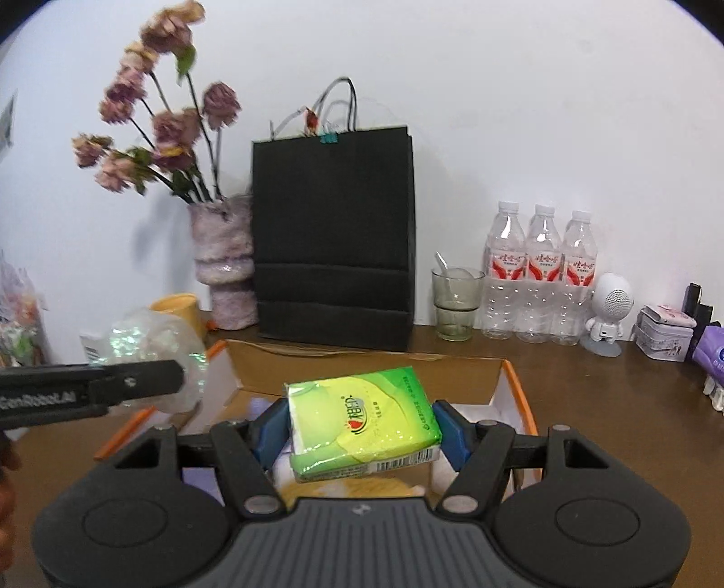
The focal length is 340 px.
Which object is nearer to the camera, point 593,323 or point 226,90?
point 226,90

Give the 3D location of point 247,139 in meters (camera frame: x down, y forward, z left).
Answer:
(-0.362, 0.558, 0.227)

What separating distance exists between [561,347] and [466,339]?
175mm

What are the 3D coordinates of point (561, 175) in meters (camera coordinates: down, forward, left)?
(-0.249, 0.449, -0.331)

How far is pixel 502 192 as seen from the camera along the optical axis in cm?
49.2

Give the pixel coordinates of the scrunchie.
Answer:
[154,348]

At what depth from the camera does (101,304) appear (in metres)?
0.86

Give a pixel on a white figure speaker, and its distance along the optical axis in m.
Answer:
(609,312), 0.450 m

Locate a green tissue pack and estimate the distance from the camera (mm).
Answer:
[362, 423], 122 mm

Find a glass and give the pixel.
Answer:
[455, 301]

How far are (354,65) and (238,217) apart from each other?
0.34 meters

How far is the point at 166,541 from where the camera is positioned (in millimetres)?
40

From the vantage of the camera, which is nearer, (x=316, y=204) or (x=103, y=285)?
(x=316, y=204)

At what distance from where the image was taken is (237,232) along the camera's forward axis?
53.2 cm

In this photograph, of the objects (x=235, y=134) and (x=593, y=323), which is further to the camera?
(x=235, y=134)

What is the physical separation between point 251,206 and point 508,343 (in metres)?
0.48

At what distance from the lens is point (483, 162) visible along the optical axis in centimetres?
48.1

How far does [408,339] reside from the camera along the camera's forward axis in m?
0.51

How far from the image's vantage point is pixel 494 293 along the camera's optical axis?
0.51m

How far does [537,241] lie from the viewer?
46.8 cm

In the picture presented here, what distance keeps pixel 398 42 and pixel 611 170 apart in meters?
0.43
